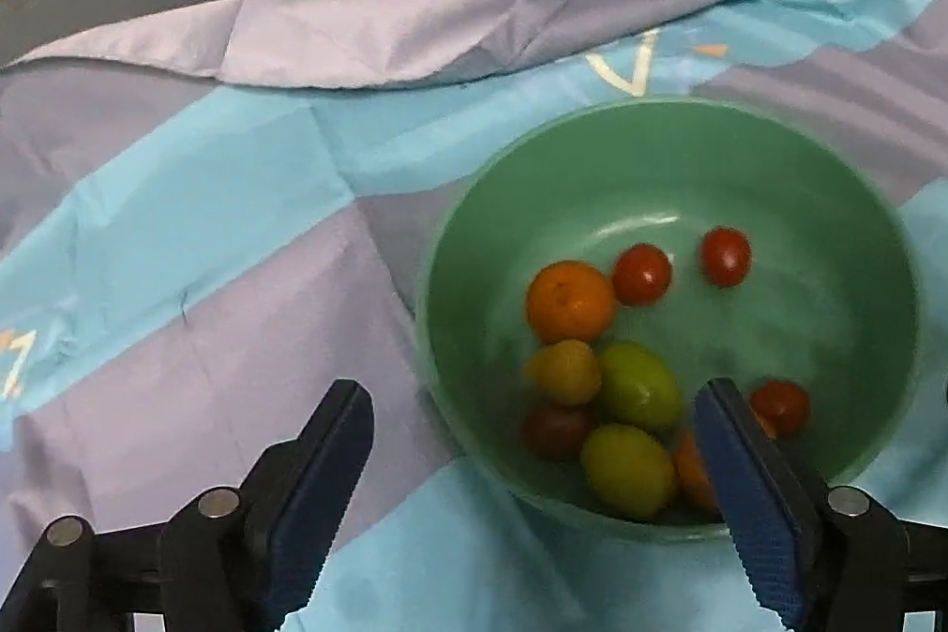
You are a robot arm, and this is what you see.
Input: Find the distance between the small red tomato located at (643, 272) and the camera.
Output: Somewhere near 27.2 cm.
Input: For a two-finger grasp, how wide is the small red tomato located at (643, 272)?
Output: 2.9 cm or so.
